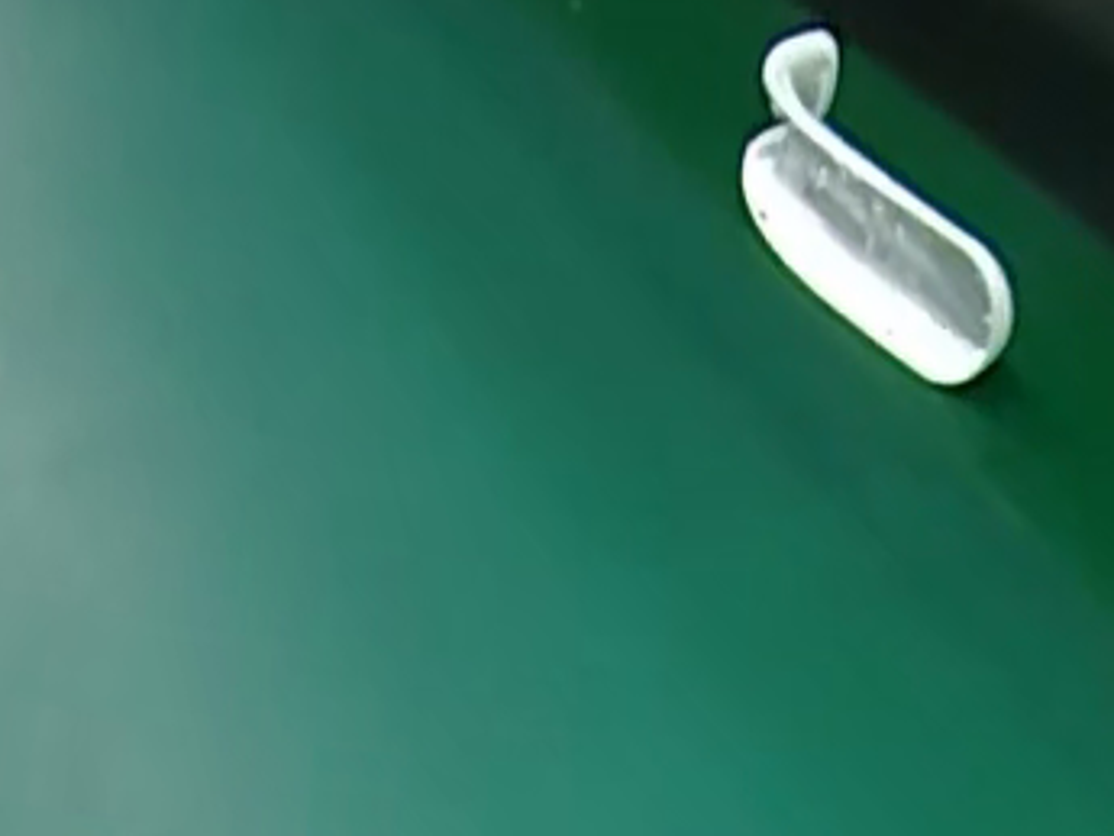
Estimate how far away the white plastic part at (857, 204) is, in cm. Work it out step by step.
Edge pixels: (761, 62), (989, 371)
Physical size ≈ 14.3 cm
Apparent size = sqrt((989 - 761)^2 + (371 - 62)^2) = 384 px
Focal length ≈ 1800 px
Distance = focal length * physical size / apparent size = 1800 * 14.3 / 384 = 67.0 cm
